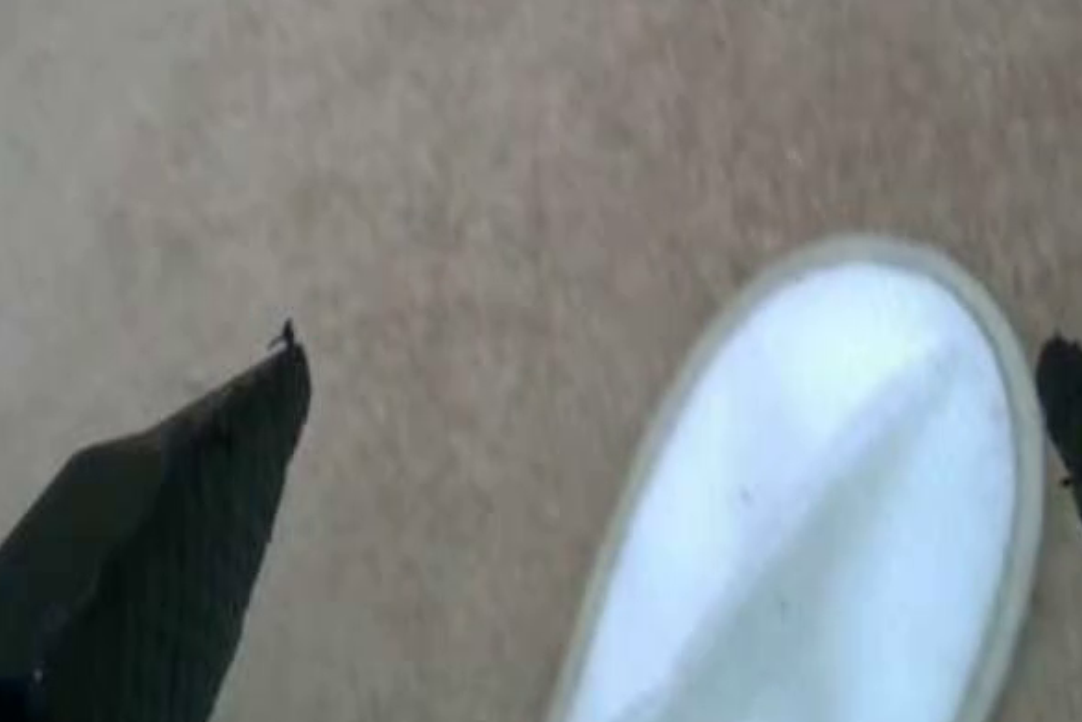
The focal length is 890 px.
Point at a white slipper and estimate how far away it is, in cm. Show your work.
Pixel: (785, 669)
Edges: (597, 569), (994, 696)
Size in pixels = √((994 - 597)² + (696 - 569)²) = 417 px
Physical size ≈ 11.5 cm
Depth = focal length · physical size / size in pixels = 890 · 11.5 / 417 = 24.5 cm
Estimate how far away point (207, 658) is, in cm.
9.7
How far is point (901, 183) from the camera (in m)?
0.283
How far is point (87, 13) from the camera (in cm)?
46.4
